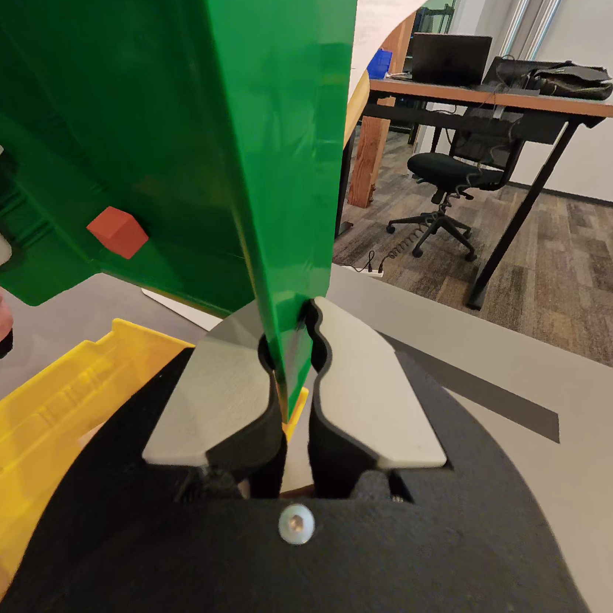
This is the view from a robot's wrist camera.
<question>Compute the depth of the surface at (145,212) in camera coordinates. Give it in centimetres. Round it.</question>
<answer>Roughly 21cm.</answer>
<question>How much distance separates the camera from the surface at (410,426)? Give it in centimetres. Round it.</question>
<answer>Roughly 7cm.</answer>
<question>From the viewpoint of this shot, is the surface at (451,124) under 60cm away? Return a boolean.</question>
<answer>False</answer>
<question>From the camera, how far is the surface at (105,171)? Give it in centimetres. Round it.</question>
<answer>Roughly 20cm.</answer>
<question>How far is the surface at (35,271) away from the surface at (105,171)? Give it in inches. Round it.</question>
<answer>Roughly 3in.</answer>
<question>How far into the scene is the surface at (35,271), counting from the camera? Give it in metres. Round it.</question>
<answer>Roughly 0.20m.</answer>
